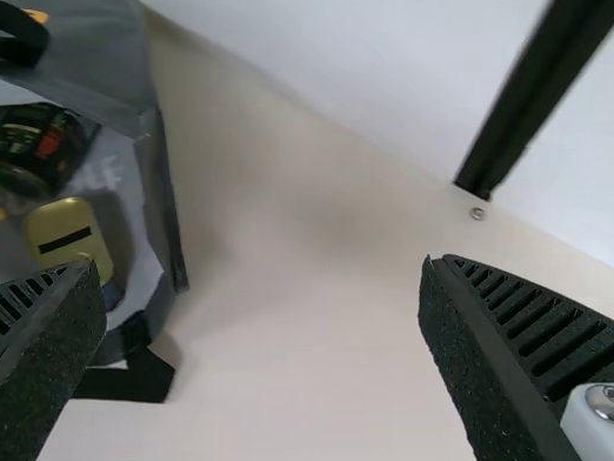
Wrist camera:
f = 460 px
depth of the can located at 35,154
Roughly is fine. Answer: Roughly 41 cm from the viewpoint.
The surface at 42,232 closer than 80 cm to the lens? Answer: Yes
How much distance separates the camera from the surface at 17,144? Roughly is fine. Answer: Close to 40 cm.
